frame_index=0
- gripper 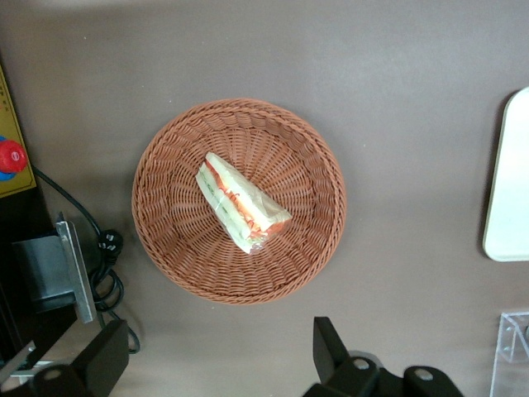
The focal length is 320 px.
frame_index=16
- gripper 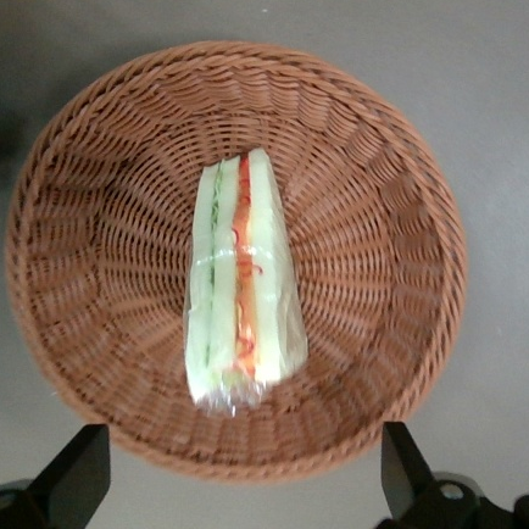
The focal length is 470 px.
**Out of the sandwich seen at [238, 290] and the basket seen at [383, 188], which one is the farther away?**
The basket is more distant.

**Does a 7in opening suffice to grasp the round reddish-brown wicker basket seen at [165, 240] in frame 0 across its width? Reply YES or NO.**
NO

